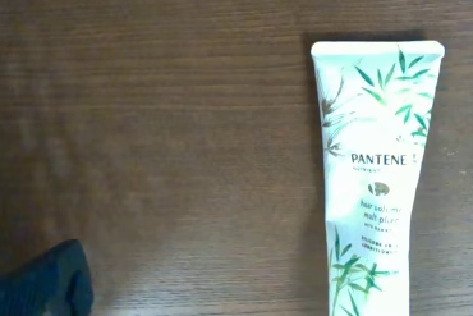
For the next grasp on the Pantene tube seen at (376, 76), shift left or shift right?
right
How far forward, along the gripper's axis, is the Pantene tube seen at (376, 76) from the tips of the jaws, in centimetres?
about 15.4 centimetres
